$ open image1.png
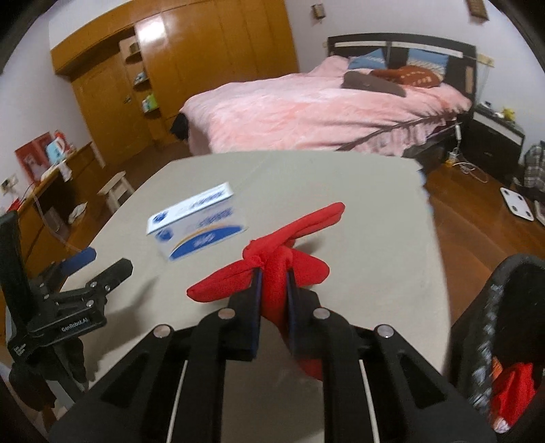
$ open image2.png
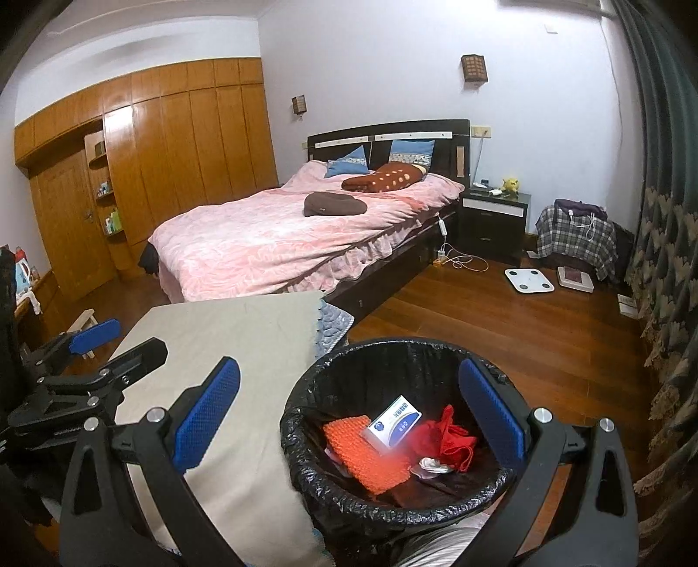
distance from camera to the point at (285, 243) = 101.0cm
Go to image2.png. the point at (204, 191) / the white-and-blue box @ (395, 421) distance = 344.7cm
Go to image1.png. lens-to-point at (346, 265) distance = 18.6cm
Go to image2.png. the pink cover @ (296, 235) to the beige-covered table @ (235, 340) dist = 61.9cm
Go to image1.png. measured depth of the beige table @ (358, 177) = 28.4cm
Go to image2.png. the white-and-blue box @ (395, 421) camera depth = 39.3cm
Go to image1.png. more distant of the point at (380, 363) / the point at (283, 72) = the point at (283, 72)
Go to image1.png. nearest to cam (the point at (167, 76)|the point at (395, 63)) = the point at (395, 63)
